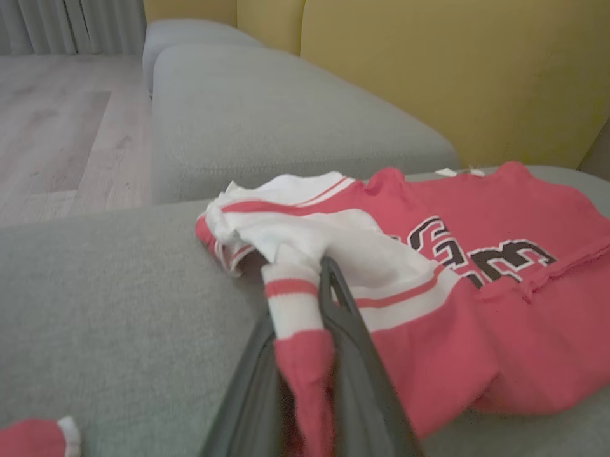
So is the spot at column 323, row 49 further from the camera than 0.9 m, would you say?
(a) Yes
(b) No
a
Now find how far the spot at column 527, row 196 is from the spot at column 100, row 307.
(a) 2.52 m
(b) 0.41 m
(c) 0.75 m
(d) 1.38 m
b
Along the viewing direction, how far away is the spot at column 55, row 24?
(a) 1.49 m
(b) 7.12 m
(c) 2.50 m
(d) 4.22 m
c
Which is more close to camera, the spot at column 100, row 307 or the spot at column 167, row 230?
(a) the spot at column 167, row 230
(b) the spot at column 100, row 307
b
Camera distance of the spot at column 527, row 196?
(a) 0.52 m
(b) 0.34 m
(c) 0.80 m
b
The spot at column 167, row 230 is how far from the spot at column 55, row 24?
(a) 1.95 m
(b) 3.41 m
b
